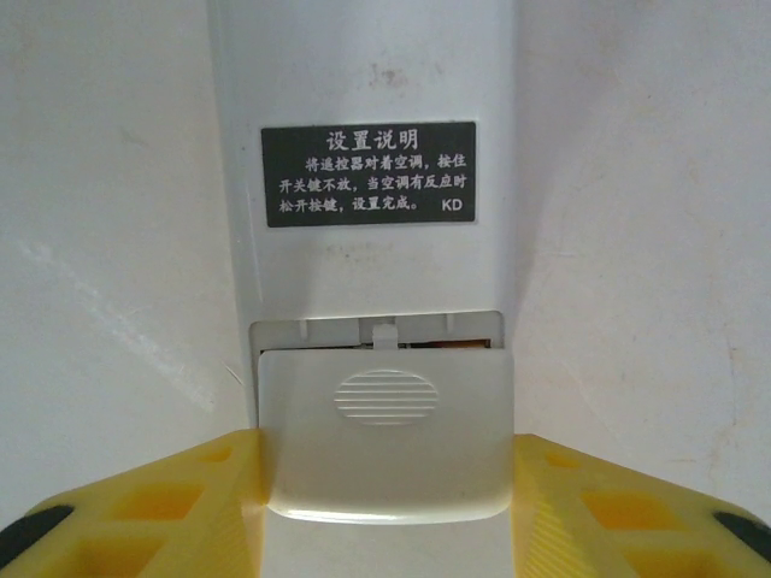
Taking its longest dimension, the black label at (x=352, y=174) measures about 0.036 m.
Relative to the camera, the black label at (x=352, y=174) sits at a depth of 0.080 m.
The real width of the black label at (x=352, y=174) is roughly 0.016 m.
